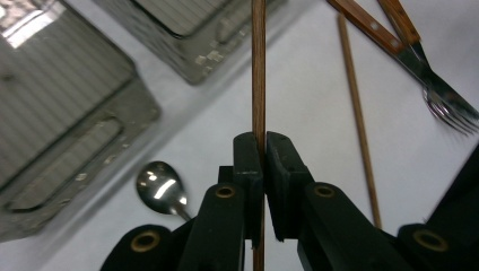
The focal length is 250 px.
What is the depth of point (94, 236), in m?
0.20
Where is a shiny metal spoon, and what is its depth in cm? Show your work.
Location: (160, 190)
Opposite edges: (149, 163), (170, 214)
Size in the image = √((170 − 149)² + (214 − 163)²) = 55 px
Actual size ≈ 4.8 cm
Depth = focal length × actual size / size in the image = 250 × 4.8 / 55 = 21.8 cm
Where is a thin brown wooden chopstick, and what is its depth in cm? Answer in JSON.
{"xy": [341, 19], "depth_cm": 26.4}
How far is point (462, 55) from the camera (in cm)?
26.3
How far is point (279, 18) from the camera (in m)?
0.26
